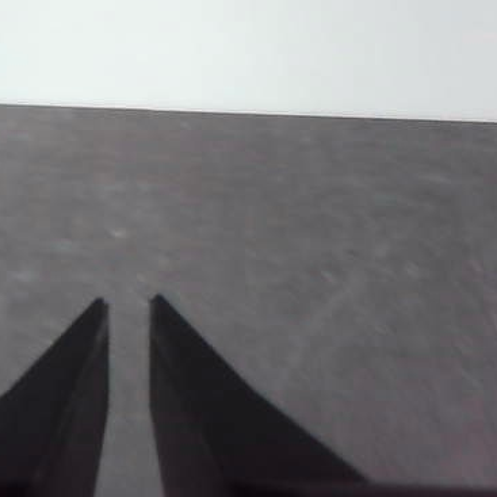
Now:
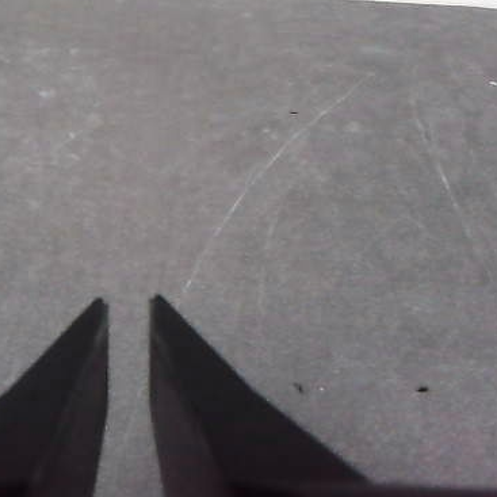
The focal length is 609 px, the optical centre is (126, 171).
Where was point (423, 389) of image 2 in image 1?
out of view
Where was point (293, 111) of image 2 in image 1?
[349, 251]
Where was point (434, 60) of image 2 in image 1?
[494, 189]
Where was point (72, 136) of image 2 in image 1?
[141, 279]
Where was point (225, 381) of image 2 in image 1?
on the gripper
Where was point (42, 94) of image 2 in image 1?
[114, 233]
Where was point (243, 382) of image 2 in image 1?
on the gripper
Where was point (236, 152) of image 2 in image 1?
[294, 298]
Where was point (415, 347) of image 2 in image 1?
out of view
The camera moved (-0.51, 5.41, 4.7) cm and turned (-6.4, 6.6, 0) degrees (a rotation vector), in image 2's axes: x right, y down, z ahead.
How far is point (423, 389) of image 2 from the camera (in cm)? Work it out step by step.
Same point in image 1: out of view, so can't triangulate
Depth ≈ 25.8 cm
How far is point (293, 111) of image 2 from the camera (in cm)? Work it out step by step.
Same point in image 1: (349, 251)
Lens distortion: small
Corrected for the turn = (349, 251) rotated by (6.4, -6.6, 0) degrees = (271, 181)
Parallax in y = 181 - 111 = 70 px
Pixels from centre = 181 - 171 = 10 px
Depth = (focal length * move down - pixels from centre * move ahead) / parallax = (609 * 5.41 - 10 * 4.7) / 70 = (3294.69 - 47) / 70 = 3247.69 / 70 = 46.4 cm
